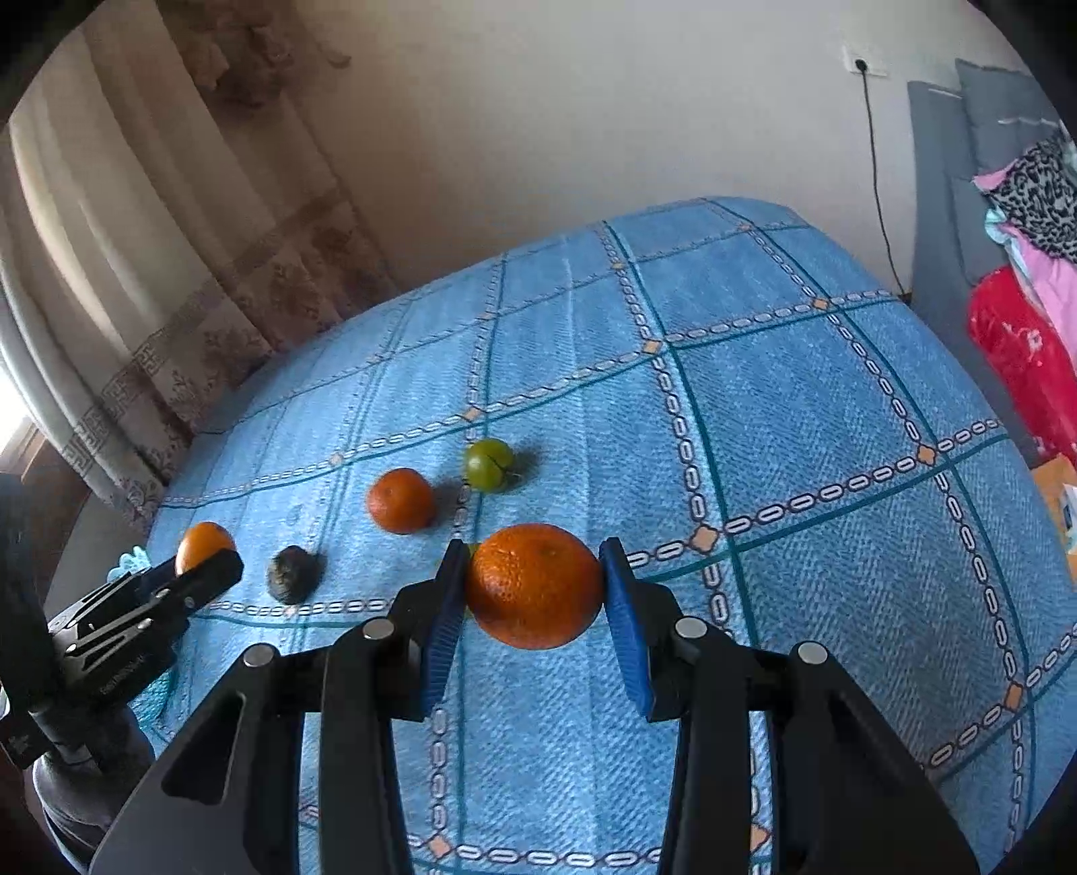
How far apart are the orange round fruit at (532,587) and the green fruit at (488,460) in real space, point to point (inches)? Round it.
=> 5 inches
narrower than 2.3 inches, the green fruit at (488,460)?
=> yes
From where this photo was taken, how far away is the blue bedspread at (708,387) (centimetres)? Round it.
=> 21 centimetres
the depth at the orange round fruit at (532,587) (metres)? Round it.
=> 0.10 metres
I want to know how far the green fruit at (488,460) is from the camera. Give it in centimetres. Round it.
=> 21 centimetres
